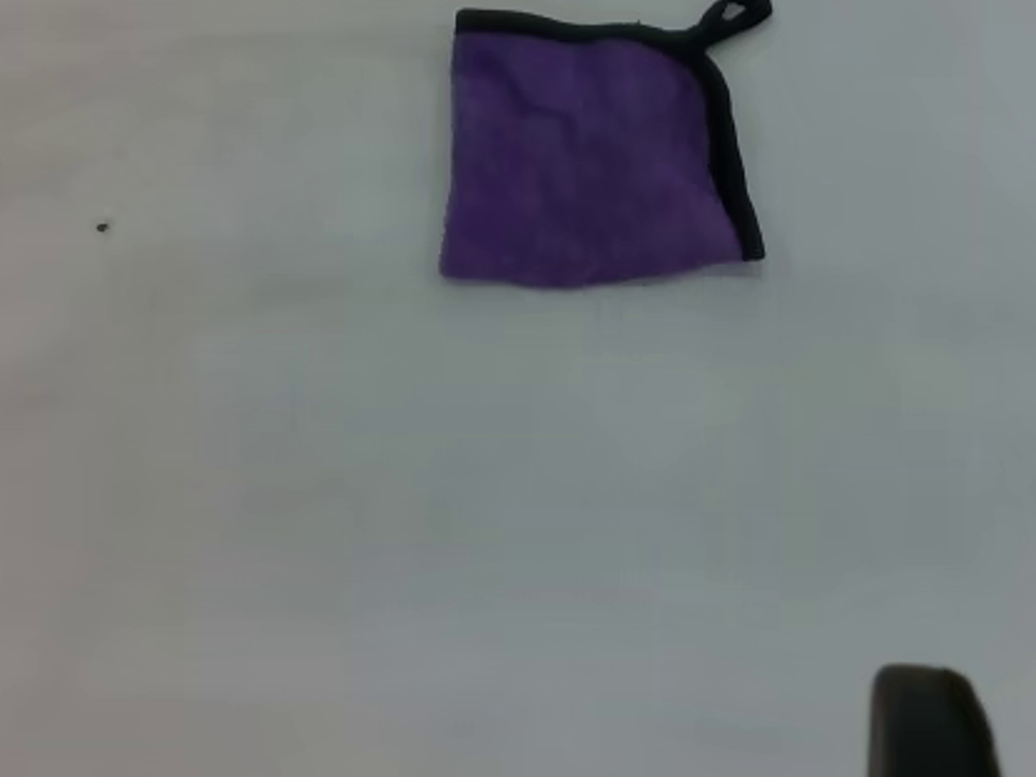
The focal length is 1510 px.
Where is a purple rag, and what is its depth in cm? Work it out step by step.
Position in the image: (598, 170)
Edge pixels: (455, 132), (736, 140)
Span in the image = √((736 - 455)² + (140 - 132)²) = 281 px
Real span ≈ 10.6 cm
Distance = focal length × real span / span in the image = 1510 × 10.6 / 281 = 57.0 cm
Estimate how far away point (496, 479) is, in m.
0.513
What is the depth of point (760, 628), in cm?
49.0
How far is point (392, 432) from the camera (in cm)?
52.1
